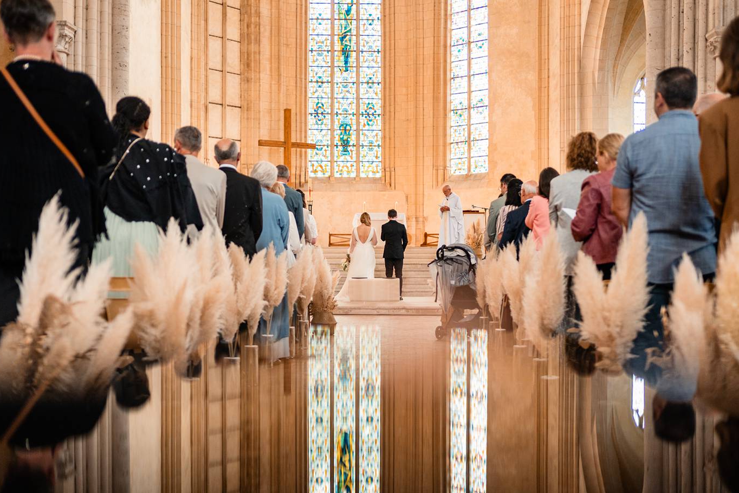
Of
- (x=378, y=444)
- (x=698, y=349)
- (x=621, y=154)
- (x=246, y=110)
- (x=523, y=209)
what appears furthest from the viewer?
(x=246, y=110)

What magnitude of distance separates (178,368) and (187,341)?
17 centimetres

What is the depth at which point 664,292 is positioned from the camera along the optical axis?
3572 mm

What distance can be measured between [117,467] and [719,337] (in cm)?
161

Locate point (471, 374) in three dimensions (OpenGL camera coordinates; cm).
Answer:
(36, -45, -316)

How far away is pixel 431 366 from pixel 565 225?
6.51 ft

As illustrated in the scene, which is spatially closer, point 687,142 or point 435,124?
point 687,142

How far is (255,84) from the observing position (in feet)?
69.2

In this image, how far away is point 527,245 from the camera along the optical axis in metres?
4.48

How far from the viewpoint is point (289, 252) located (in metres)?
6.94

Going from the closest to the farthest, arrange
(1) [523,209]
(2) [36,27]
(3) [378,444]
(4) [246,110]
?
(3) [378,444] < (2) [36,27] < (1) [523,209] < (4) [246,110]

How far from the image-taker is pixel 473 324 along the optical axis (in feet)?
21.5

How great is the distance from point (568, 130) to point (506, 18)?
4.51 meters

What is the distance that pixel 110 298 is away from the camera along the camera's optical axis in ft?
12.5

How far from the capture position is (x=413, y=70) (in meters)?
21.9

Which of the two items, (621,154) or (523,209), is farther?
(523,209)

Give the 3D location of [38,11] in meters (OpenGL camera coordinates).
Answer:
(-1.11, 0.79, -3.01)

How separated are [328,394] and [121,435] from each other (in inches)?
35.7

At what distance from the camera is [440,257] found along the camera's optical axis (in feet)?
24.0

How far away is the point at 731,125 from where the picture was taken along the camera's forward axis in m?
3.06

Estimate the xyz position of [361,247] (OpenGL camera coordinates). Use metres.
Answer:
(-0.12, -0.02, -13.96)

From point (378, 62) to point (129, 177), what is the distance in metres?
18.7

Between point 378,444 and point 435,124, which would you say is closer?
point 378,444
